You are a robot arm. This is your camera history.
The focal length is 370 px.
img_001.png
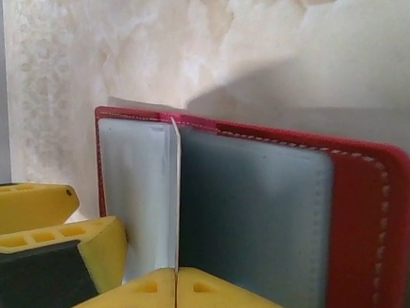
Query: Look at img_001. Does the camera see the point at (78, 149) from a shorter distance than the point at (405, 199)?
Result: No.
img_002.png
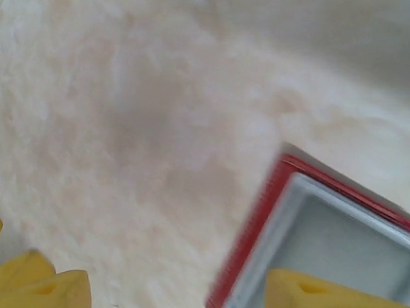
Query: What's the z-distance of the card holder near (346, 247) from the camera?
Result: 179 mm.
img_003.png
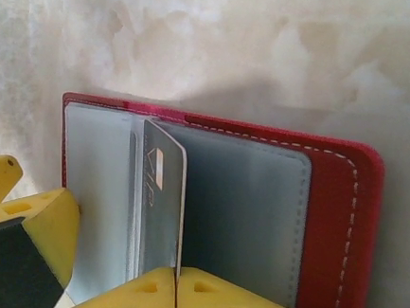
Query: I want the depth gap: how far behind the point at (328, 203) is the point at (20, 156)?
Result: 205 mm.
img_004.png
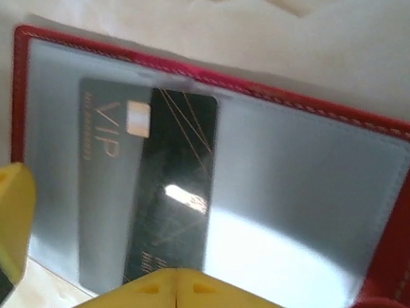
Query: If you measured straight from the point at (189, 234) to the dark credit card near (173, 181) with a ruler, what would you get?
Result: 19 mm.
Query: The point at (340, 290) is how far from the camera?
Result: 111 mm.
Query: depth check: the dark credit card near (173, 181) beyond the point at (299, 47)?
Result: Yes.
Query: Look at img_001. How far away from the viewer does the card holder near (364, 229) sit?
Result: 80 mm.
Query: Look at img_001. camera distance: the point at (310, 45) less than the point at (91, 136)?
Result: Yes.
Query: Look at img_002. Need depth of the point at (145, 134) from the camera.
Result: 243 mm.
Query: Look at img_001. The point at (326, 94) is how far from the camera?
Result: 89 mm.
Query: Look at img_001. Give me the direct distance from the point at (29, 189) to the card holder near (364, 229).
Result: 189 mm.
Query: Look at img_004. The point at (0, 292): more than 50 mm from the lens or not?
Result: Yes.
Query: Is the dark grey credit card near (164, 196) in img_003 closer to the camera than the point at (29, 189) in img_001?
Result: Yes.
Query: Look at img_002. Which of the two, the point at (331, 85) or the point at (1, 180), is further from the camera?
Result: The point at (1, 180).
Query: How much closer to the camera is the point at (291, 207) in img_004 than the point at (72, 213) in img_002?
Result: 182 mm.
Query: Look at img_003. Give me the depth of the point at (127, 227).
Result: 137 mm.
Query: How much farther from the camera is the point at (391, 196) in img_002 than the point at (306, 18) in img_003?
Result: 81 mm.
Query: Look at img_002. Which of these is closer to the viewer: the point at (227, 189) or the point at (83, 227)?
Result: The point at (227, 189).
